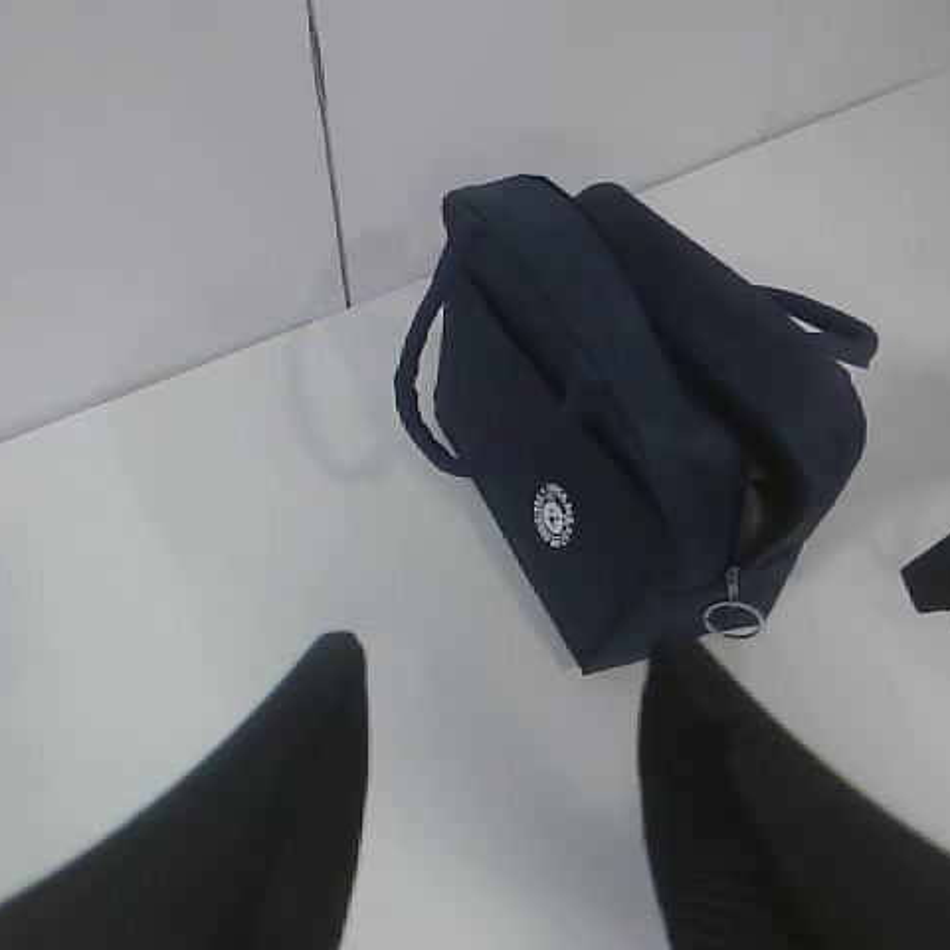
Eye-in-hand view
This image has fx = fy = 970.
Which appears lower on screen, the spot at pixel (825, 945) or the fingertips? the spot at pixel (825, 945)
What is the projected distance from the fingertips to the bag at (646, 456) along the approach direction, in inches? 11.1
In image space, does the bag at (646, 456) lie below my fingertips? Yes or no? no
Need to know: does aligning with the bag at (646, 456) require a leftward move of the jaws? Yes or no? no
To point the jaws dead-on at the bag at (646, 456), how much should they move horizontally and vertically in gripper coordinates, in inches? right 2.5, down 3.0
